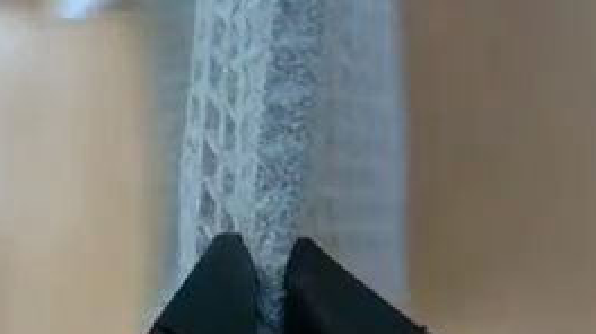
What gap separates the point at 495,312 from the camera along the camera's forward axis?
174 mm

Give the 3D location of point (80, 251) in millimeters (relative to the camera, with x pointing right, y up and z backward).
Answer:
(-77, -30, -250)

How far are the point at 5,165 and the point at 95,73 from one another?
62mm

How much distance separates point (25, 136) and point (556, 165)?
18.9cm

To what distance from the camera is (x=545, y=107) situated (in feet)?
0.554

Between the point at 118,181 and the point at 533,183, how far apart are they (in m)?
0.133

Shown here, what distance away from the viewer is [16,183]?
27.2 centimetres

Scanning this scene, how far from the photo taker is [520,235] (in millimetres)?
171

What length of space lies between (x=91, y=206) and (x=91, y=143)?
22 millimetres

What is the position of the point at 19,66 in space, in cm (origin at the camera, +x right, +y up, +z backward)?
(-10.8, 3.9, -27.2)

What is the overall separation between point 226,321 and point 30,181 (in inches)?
8.29

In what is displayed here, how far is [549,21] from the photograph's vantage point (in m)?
0.169

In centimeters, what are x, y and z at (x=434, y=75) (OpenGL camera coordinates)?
(3.2, 2.2, -18.2)

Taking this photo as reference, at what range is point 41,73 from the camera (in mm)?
264

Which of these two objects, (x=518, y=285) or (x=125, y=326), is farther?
(x=125, y=326)

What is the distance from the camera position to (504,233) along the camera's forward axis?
0.568ft

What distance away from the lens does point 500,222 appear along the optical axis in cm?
17.4

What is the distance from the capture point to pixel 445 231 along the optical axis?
181 millimetres

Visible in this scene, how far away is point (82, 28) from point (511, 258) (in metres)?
0.163
